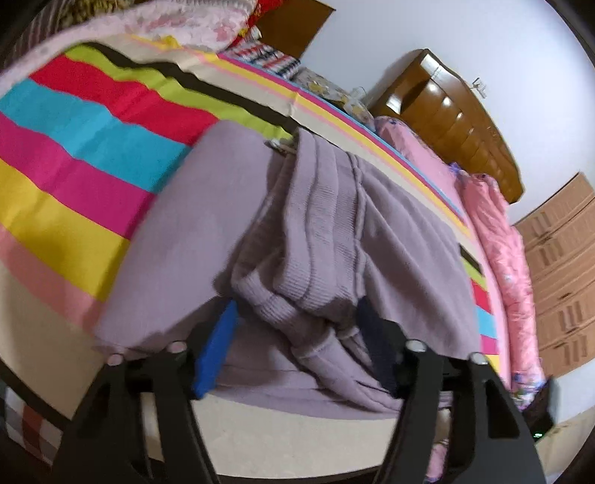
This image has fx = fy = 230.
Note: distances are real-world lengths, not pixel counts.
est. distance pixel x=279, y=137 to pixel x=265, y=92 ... 129 mm
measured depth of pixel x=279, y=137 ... 261 mm
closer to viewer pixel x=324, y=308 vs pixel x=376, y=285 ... pixel x=324, y=308
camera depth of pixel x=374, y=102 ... 1397 mm
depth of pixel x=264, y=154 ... 173 mm
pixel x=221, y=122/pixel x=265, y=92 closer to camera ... pixel x=221, y=122
